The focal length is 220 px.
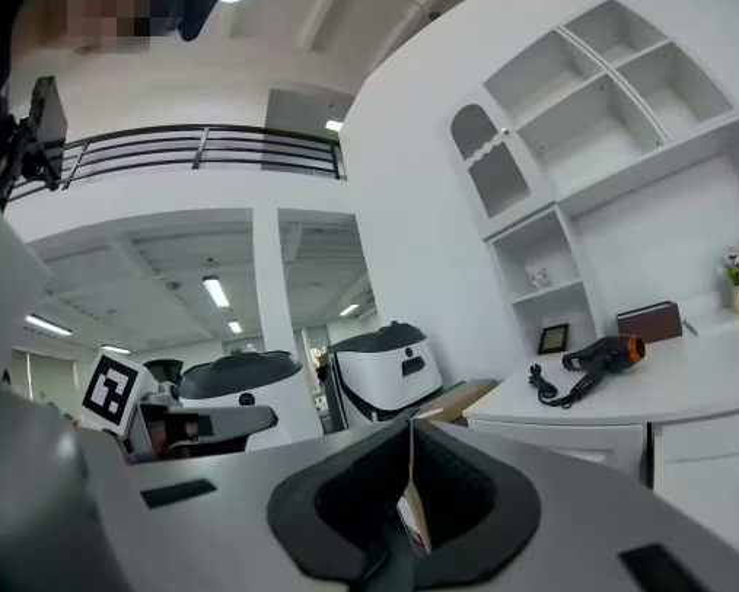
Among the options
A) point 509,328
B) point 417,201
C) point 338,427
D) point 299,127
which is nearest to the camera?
point 509,328

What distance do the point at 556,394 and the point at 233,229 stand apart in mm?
3087

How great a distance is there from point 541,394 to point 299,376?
32.50 inches

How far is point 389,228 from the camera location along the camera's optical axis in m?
1.76

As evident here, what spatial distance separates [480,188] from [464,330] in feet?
2.50

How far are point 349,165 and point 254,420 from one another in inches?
108.47

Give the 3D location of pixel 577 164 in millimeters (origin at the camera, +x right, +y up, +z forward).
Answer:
(794, 558, 570)

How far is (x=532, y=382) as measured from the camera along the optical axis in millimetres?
462

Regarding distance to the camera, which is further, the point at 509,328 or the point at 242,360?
the point at 509,328

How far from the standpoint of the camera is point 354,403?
1.07m

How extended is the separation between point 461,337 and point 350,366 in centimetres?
65.7

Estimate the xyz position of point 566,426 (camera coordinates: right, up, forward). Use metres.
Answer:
(0.352, -0.239, 0.262)

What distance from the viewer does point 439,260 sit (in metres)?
1.30

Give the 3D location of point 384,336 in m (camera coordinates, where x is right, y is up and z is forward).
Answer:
(0.074, -0.211, 1.144)

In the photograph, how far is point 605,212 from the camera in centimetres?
51.4

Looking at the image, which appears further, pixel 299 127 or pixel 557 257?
pixel 299 127

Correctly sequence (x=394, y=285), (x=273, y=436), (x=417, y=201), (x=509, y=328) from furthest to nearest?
1. (x=394, y=285)
2. (x=417, y=201)
3. (x=509, y=328)
4. (x=273, y=436)

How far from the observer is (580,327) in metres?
0.62

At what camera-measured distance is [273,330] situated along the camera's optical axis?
1.65 m

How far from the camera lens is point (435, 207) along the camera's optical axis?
129.6cm

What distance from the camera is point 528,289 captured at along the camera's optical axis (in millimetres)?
765

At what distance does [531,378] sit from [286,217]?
2.31 meters

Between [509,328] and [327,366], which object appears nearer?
[509,328]
